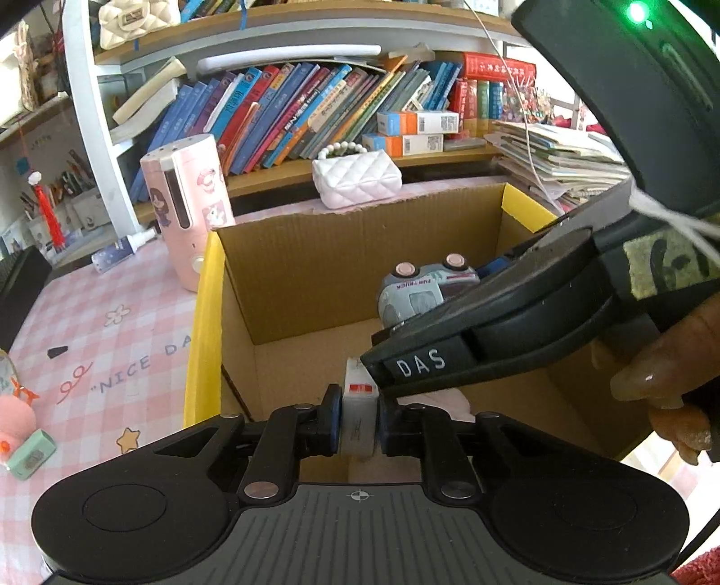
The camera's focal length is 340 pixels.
What's nearer the camera in this picture, the point at <175, 78> or the point at <539, 389>?
Answer:
The point at <539, 389> is in front.
From where the camera stands, is the point at <297, 425> or the point at <249, 377> closer?
Answer:
The nearer one is the point at <297, 425>.
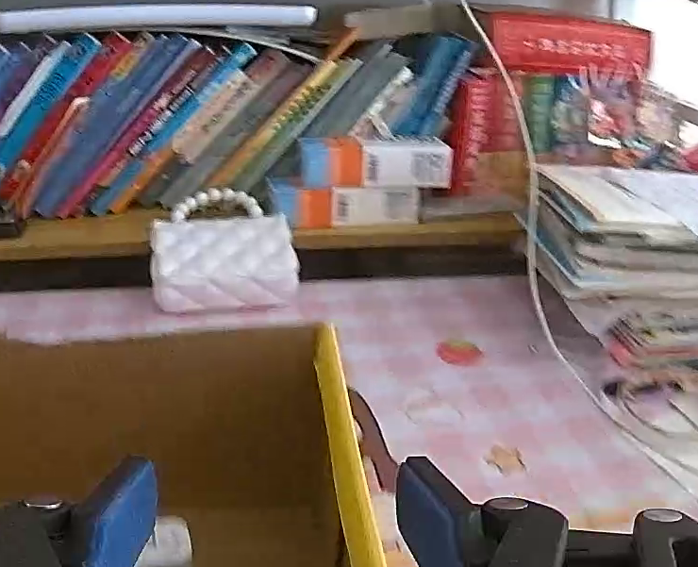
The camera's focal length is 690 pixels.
What's nearer the camera in this picture, the point at <473, 190> or the point at <90, 112>?
Answer:
The point at <90, 112> is in front.
From where the camera stands, is the point at <529, 58> or the point at <64, 352> closer?
Answer:
The nearer one is the point at <64, 352>.
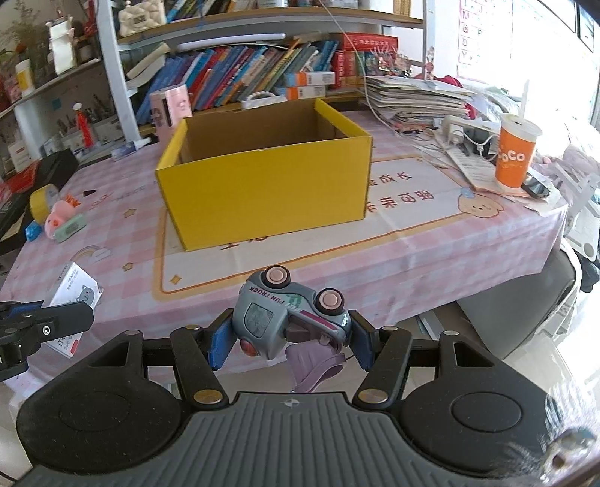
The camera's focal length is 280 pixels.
What's nearer the camera in this picture, the point at <314, 210> or the point at <122, 50>?
Answer:
The point at <314, 210> is in front.
From where the camera stands, is the point at <111, 275> or the point at <103, 102> closer?
Answer:
The nearer one is the point at <111, 275>.
